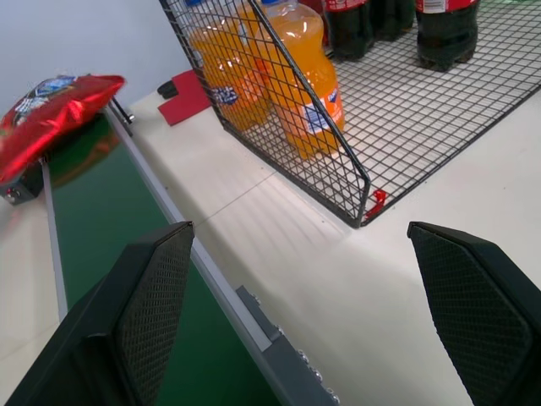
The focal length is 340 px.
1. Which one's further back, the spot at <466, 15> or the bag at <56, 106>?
The bag at <56, 106>.
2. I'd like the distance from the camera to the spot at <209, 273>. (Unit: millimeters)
188 millimetres.
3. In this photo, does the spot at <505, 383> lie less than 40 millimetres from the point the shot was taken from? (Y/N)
N.
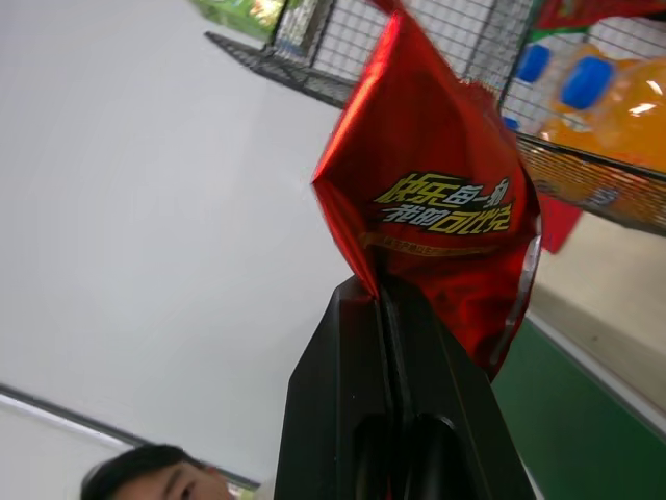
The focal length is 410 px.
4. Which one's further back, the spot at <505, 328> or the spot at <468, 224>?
The spot at <505, 328>.
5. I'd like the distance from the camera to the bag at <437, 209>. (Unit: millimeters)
87 millimetres.
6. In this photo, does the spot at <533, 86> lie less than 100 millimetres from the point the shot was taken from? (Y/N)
N.
